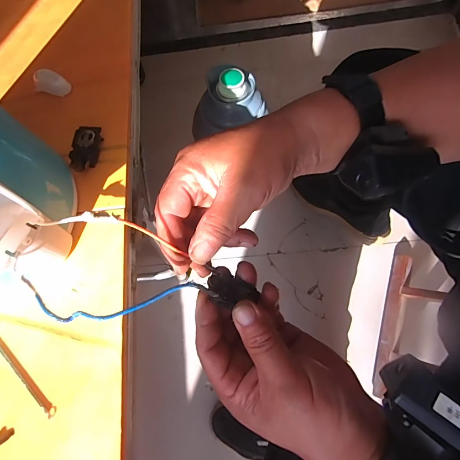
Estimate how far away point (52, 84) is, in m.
0.305
